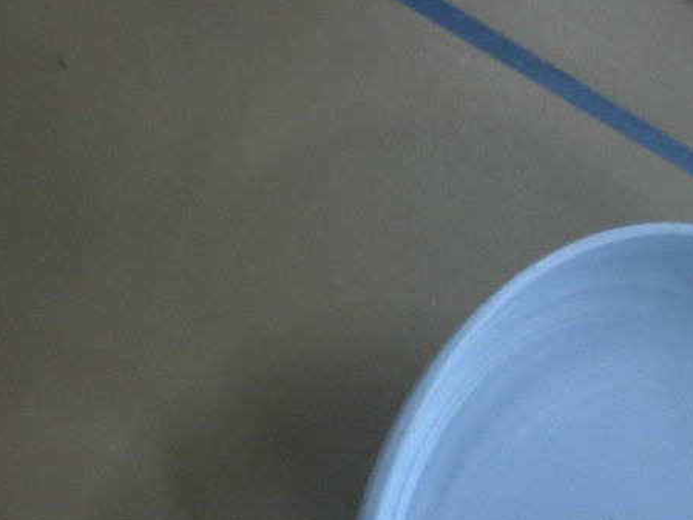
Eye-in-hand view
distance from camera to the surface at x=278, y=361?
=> 23.1 centimeters from the camera.
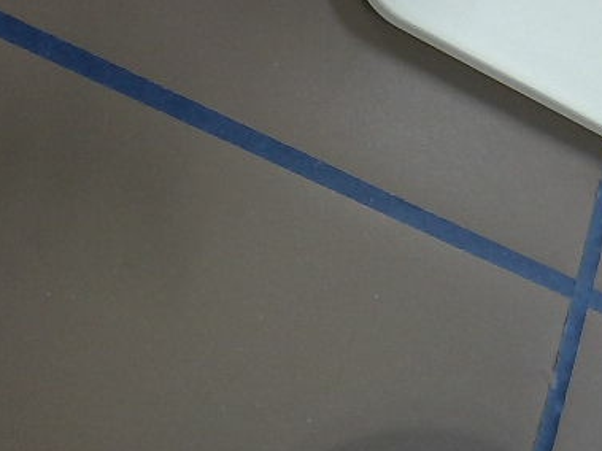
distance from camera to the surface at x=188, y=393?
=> 28.2 centimeters from the camera.
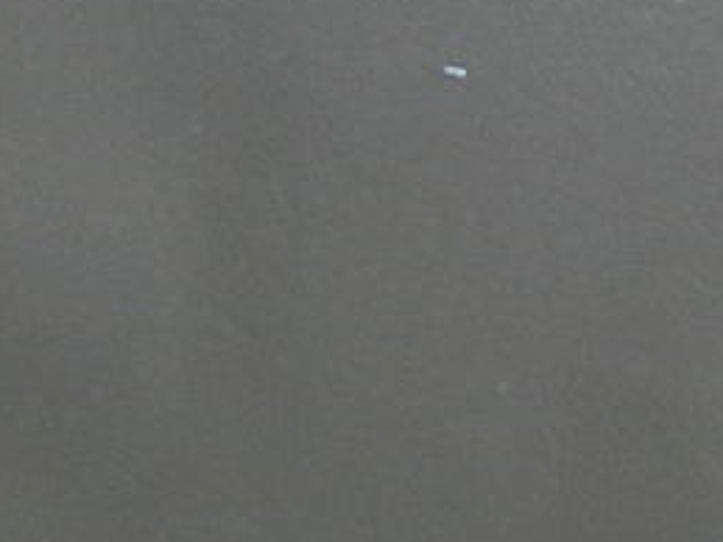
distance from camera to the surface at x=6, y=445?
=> 17.6 centimeters from the camera.
